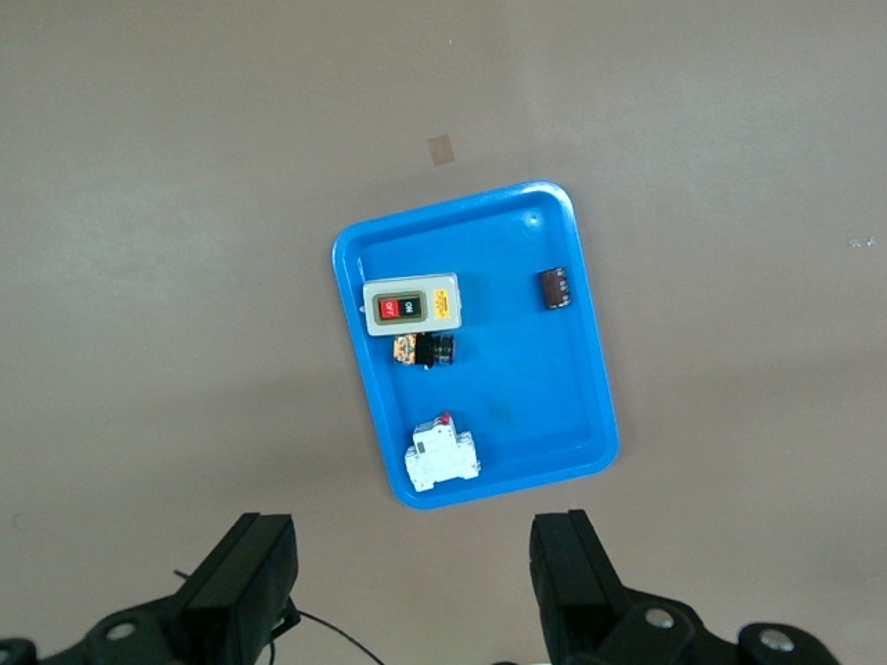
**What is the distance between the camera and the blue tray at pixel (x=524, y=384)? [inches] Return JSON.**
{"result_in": 24.4}

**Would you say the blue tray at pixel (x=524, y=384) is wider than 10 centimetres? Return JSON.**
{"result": true}

